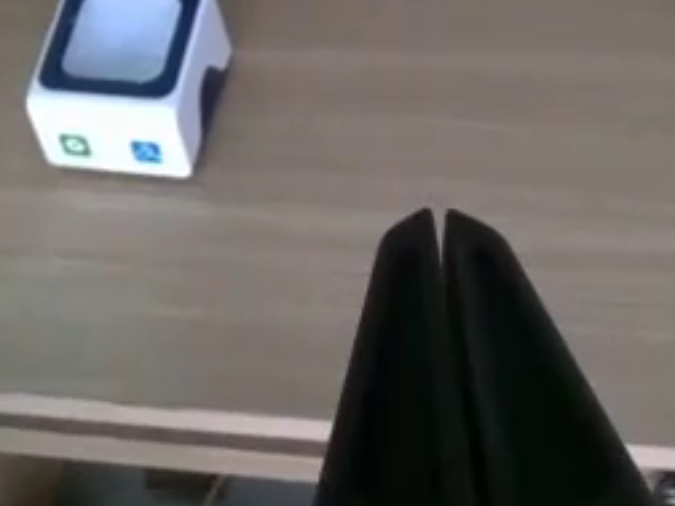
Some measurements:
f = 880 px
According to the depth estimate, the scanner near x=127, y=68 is 21 inches from the camera.
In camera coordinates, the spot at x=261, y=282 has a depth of 20 inches.
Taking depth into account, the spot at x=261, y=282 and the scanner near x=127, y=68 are 6 inches apart.
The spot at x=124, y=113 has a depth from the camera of 20 inches.
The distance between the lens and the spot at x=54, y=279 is 20 inches.
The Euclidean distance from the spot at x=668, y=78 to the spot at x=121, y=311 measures 15 inches.
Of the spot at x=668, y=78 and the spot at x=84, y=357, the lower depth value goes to the spot at x=84, y=357.
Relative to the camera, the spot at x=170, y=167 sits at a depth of 21 inches.
